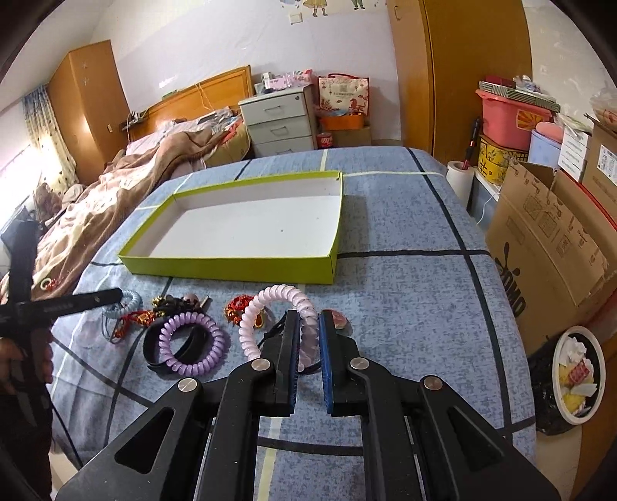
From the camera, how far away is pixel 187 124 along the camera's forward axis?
141.3cm

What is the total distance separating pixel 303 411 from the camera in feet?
0.421

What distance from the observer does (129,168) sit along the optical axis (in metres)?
1.157

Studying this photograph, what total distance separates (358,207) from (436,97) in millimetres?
887

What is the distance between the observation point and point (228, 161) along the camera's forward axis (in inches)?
46.35

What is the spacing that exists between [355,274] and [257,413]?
0.156m

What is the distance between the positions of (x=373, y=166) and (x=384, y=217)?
0.137 meters

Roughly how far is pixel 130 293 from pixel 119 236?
0.692 feet

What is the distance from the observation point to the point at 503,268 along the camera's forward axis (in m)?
0.516

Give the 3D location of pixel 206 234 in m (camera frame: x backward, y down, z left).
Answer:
(-0.287, -0.032, 0.129)

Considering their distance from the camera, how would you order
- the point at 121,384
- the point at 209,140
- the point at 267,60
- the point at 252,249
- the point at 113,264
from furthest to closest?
the point at 267,60
the point at 209,140
the point at 113,264
the point at 252,249
the point at 121,384

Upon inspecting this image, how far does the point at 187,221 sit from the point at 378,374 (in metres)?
0.341

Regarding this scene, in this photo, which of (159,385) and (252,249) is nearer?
(159,385)

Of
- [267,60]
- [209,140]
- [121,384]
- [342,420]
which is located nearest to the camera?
[342,420]

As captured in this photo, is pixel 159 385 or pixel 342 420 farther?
pixel 159 385

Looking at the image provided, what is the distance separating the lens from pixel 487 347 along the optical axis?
0.419ft

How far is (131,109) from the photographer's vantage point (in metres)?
1.574

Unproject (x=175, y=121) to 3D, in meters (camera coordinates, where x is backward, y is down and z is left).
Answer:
(-1.533, -1.161, 1.113)

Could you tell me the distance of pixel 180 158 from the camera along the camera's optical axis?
813 mm

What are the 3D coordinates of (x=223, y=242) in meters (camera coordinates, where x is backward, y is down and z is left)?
(-0.266, -0.019, 0.098)

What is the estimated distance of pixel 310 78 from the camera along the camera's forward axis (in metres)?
1.256

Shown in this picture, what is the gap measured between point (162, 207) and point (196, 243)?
0.120 metres

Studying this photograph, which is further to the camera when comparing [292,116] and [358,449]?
[292,116]
